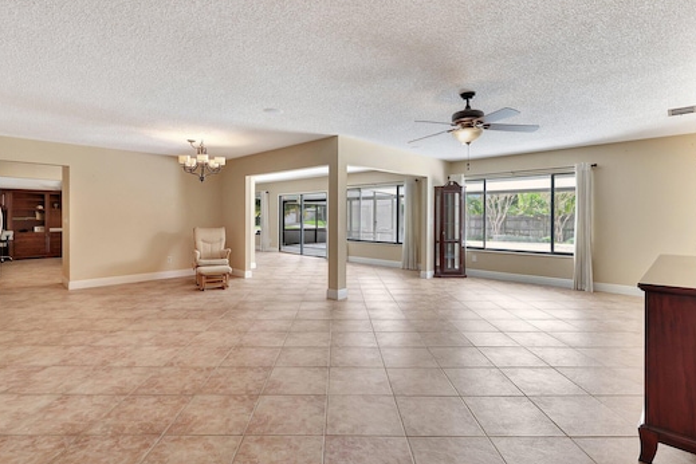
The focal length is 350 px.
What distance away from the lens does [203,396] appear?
8.25 feet

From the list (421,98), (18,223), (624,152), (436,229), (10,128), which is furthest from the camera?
(18,223)

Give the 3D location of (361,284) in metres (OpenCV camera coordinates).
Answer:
(0.25, 1.01, 6.69)

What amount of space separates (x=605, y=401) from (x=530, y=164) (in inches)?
214

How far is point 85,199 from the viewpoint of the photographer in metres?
6.18

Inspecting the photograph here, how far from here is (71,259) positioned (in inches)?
237

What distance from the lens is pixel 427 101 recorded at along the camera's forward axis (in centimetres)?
381

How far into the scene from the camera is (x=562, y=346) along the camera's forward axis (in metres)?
3.61

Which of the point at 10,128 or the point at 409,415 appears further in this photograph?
the point at 10,128

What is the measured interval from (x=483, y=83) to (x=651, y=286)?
7.40ft

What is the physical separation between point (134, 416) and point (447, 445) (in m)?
1.97

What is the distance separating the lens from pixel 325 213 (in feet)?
39.4

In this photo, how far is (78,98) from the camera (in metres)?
3.66

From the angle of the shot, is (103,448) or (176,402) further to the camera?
(176,402)

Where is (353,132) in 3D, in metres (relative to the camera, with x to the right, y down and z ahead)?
(0.07, -1.53, 5.23)

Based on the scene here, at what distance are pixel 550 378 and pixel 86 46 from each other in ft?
14.7

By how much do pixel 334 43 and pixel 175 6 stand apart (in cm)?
107

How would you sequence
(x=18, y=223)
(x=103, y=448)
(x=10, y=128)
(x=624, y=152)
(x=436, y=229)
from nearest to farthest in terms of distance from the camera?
(x=103, y=448), (x=10, y=128), (x=624, y=152), (x=436, y=229), (x=18, y=223)

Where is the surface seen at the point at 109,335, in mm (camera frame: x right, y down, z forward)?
(-2626, 1136, 3754)

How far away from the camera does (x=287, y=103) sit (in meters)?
3.87

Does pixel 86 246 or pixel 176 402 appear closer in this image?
pixel 176 402

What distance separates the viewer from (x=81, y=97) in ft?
11.9

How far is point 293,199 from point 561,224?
310 inches
